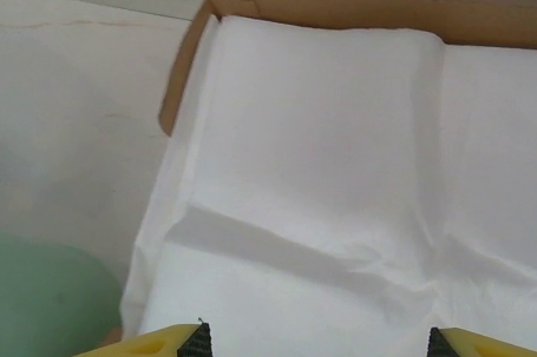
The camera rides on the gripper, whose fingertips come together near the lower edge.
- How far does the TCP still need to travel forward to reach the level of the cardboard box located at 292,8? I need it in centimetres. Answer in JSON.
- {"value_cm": 14.5}
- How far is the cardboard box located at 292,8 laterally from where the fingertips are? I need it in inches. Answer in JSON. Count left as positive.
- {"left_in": 0.5}
